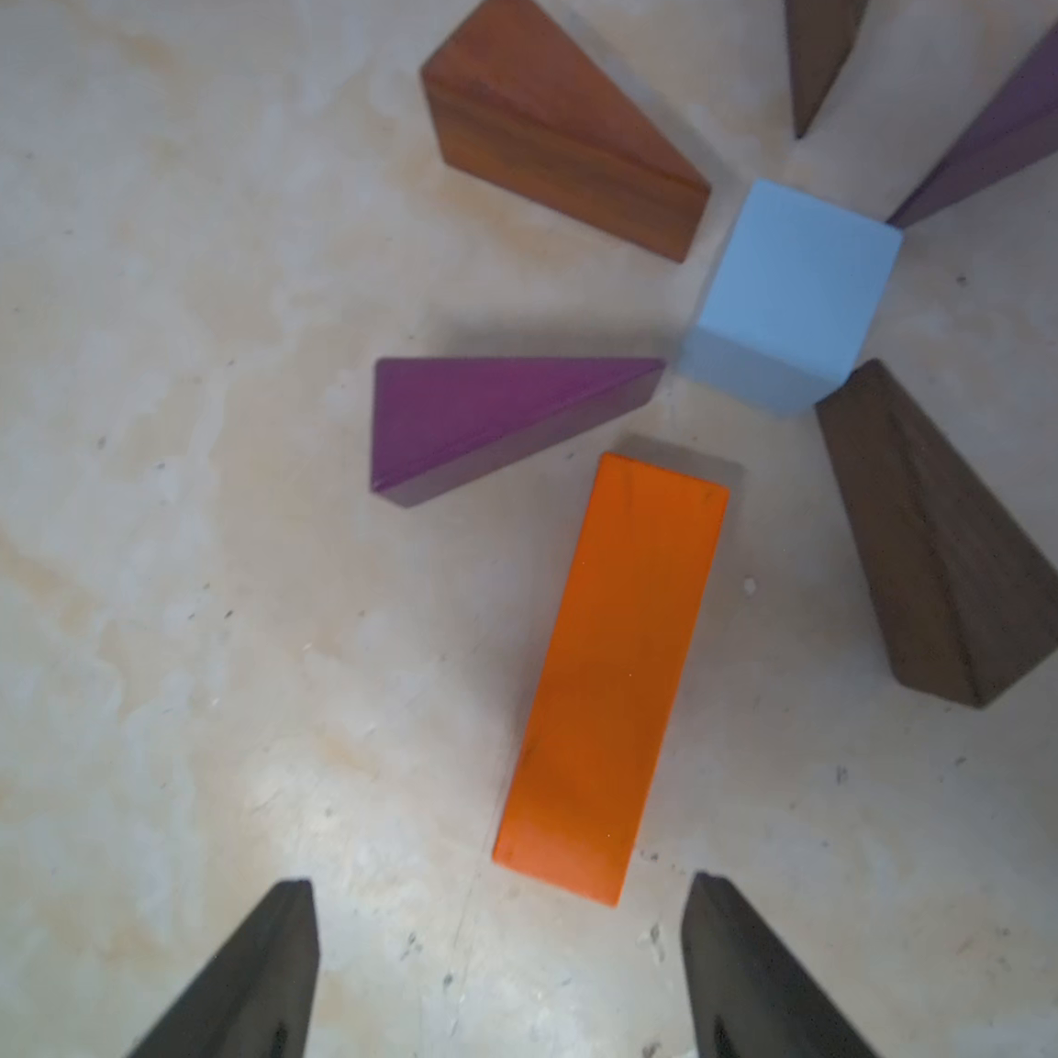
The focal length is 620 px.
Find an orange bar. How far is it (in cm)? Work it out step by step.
Pixel: (642, 559)
Edge pixels: (545, 661), (674, 697)
Span in the image = sqrt((674 - 545)^2 + (697 - 661)^2) = 134 px
True span ≈ 2.8 cm
Depth = focal length * true span / span in the image = 620 * 2.8 / 134 = 13.0 cm
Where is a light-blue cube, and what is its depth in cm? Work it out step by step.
Pixel: (796, 291)
Edge pixels: (716, 273), (866, 333)
Span in the image = sqrt((866 - 716)^2 + (333 - 273)^2) = 162 px
True span ≈ 3.1 cm
Depth = focal length * true span / span in the image = 620 * 3.1 / 162 = 11.9 cm
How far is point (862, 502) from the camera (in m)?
0.136
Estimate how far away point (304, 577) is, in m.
0.157
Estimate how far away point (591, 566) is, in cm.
13.5
